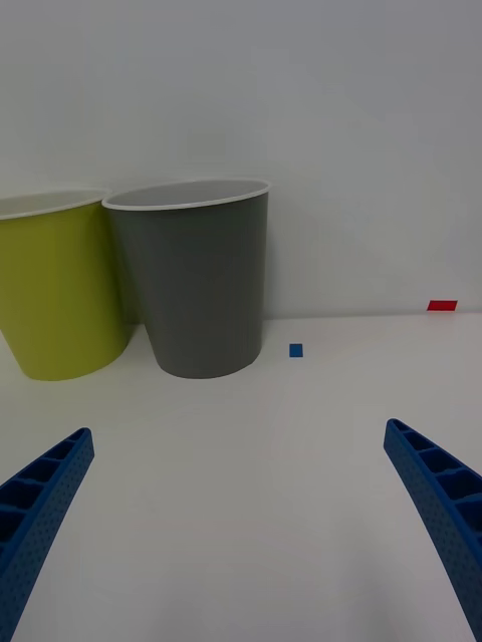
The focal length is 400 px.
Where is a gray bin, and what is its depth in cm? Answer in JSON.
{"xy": [197, 286], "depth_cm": 45.5}
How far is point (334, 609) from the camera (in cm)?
26.8
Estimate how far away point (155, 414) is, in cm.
46.5
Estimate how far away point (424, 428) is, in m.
0.413
